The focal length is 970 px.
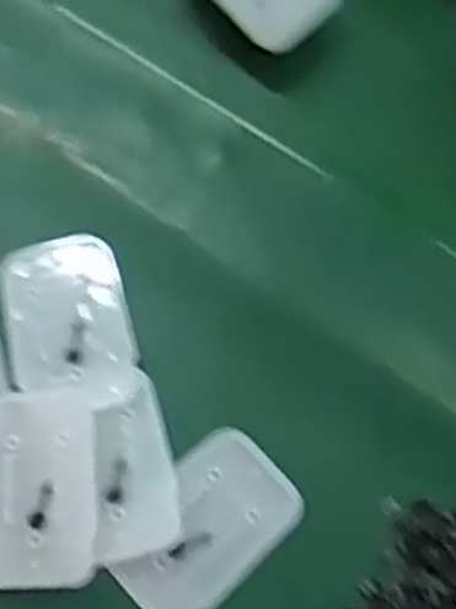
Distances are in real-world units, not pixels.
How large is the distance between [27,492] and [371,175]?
190 mm

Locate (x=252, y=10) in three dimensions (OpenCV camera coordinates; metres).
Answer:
(0.009, -0.114, 0.383)

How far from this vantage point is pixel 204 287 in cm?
40.5

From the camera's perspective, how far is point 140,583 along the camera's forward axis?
1.126 feet

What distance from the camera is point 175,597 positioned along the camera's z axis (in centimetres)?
34.2

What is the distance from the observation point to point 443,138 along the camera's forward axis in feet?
1.320

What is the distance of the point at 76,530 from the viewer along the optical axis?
0.343 meters

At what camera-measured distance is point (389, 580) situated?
34.3 centimetres

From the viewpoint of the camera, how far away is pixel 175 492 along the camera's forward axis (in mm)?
351

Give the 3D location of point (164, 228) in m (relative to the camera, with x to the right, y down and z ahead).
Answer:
(-0.026, -0.031, 0.394)

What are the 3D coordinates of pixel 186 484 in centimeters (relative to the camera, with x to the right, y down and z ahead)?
(-1.6, 6.7, 35.5)

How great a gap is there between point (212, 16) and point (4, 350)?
0.556 ft

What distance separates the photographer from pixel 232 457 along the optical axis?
0.355 m

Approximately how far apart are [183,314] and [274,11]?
0.126m

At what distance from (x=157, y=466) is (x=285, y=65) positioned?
0.183 meters

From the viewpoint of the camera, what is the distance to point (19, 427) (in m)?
0.354
